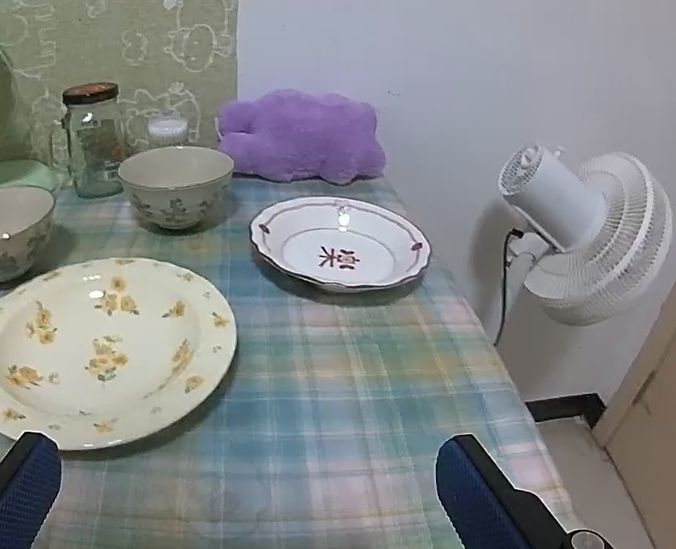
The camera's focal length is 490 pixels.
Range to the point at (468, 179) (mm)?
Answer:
About 824 millimeters from the camera.
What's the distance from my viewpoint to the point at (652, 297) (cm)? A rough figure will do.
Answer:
Approximately 107 centimeters.
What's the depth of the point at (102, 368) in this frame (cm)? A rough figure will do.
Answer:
Roughly 33 centimeters from the viewpoint.
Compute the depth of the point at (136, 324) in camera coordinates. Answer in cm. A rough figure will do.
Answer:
37 centimeters or so.
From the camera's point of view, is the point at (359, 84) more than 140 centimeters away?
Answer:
no
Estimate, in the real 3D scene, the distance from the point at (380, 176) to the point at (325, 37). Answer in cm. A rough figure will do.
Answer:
I'd say 22 centimeters.
